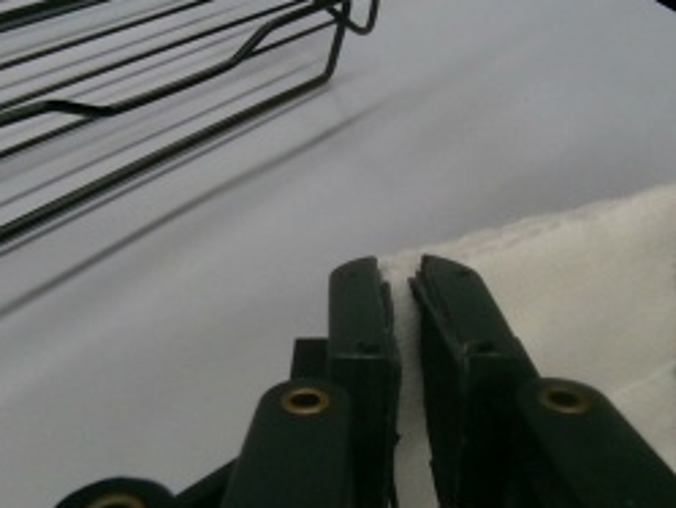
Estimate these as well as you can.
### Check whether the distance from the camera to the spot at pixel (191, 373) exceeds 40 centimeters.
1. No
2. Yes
1. No

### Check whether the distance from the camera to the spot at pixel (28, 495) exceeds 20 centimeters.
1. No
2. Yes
1. No

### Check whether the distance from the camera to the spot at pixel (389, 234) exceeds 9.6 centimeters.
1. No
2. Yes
2. Yes

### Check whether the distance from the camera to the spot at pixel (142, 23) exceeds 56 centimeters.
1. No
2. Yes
1. No

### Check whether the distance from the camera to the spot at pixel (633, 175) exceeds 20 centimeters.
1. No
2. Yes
2. Yes

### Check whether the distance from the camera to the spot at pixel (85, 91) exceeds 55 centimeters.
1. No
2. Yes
1. No

